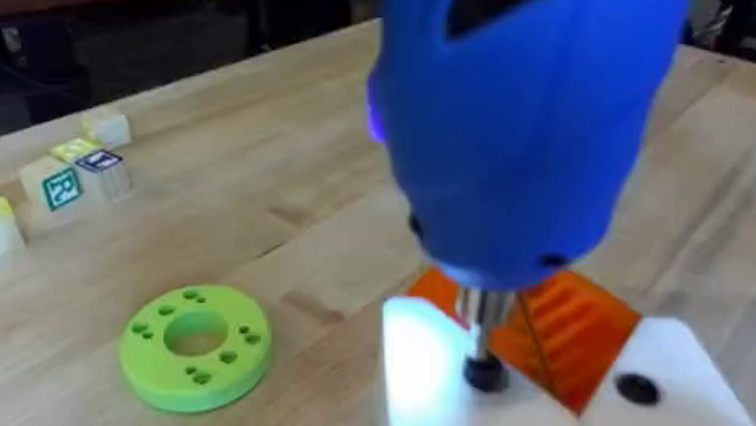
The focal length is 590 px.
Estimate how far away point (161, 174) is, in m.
0.54
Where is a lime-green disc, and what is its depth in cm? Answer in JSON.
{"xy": [198, 336], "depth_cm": 37.8}
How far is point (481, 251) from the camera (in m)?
0.10
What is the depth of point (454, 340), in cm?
12.4
